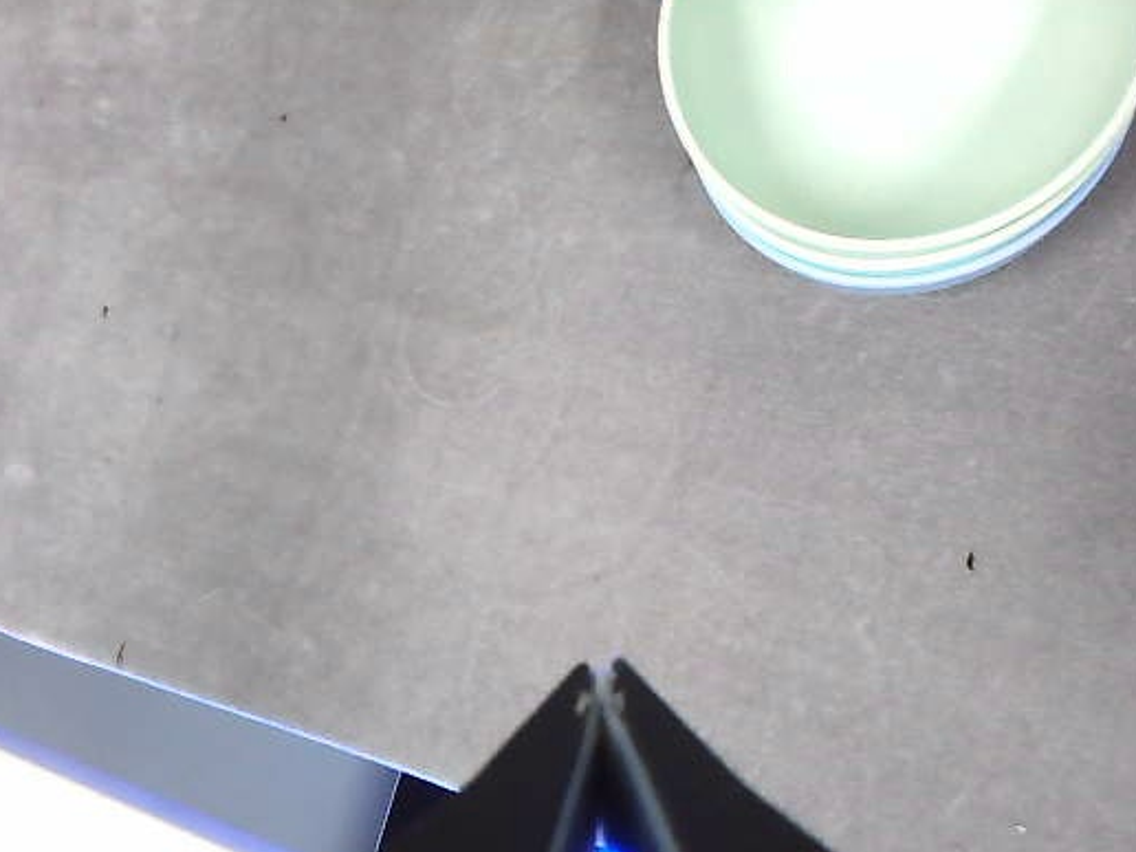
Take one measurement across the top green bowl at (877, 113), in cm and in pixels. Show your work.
Physical span: about 12.6 cm
Opposite edges: (670, 112), (1132, 112)
Span in pixels = 1132 - 670 = 462 px
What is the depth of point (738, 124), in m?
0.34
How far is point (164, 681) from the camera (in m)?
0.42
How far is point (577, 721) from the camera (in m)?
0.11
